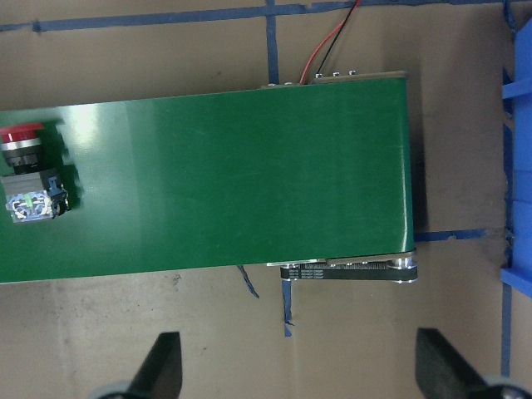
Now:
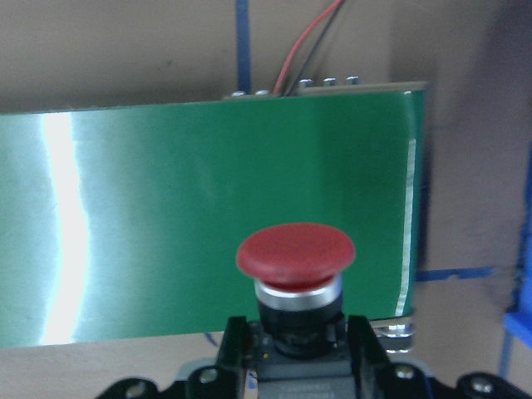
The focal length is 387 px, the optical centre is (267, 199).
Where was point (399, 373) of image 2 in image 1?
on the gripper
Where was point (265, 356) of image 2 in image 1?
on the gripper
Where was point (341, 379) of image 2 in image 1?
on the gripper
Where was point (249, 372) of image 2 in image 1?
on the gripper
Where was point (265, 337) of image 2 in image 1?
on the gripper
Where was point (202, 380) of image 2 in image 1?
on the gripper
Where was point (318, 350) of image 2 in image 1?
on the gripper
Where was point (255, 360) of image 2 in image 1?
on the gripper
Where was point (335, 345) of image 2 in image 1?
on the gripper
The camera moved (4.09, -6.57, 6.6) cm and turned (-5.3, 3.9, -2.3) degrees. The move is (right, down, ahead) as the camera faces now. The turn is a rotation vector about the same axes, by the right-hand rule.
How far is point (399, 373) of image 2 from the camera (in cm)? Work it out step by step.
Same point in image 1: it moves with the camera, so can't triangulate
Estimated depth ≈ 10.8 cm
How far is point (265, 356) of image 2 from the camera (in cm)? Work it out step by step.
Same point in image 1: it moves with the camera, so can't triangulate
Estimated depth ≈ 12.4 cm
